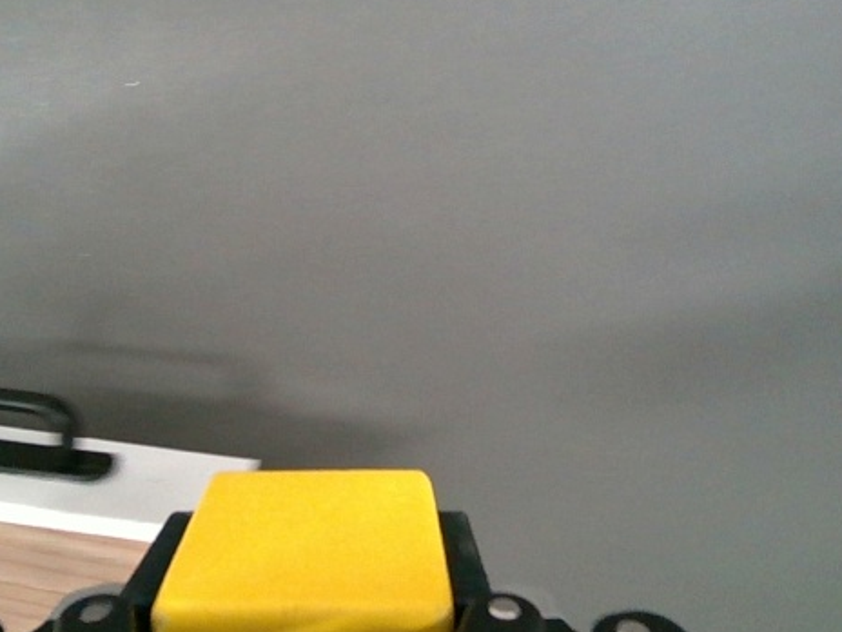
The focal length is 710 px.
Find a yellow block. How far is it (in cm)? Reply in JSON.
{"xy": [302, 614], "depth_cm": 10.8}
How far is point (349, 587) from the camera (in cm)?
11.3
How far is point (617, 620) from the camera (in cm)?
11.0
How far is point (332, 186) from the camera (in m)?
0.441
